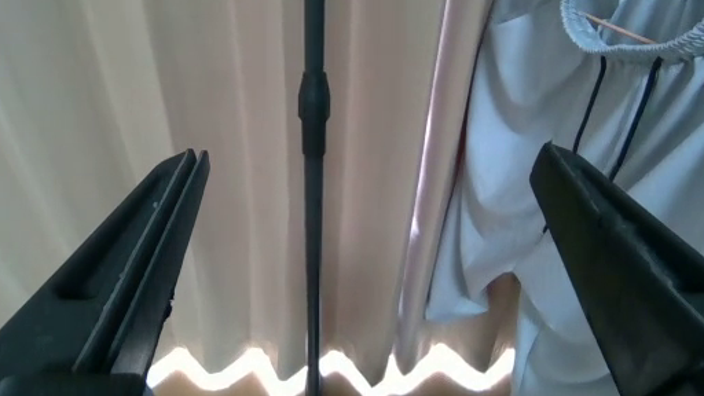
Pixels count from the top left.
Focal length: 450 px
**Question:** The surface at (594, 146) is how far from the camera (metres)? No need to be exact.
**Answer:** 0.45 m

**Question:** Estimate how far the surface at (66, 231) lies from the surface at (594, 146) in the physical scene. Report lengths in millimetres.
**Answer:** 877 mm

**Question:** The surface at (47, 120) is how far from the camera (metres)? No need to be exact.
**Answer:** 0.67 m

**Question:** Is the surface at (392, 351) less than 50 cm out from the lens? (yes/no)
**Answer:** no

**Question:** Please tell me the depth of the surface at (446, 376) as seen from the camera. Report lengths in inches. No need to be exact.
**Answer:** 43 in

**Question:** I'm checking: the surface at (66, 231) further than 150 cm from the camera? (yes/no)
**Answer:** no

